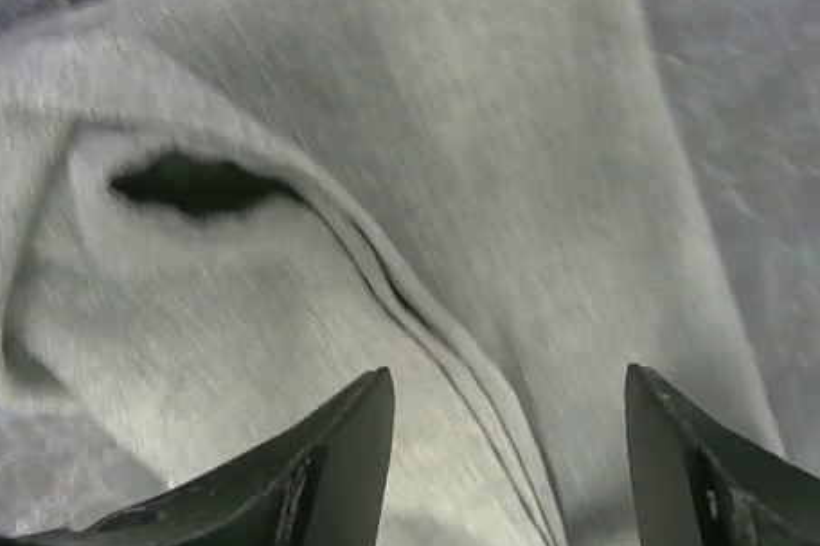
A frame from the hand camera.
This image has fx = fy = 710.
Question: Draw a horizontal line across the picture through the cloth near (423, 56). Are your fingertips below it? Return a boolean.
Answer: true

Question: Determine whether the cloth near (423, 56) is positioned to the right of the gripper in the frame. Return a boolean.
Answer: false

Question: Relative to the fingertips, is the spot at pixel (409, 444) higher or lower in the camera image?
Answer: lower

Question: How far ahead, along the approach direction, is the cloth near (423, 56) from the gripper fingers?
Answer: 74 millimeters

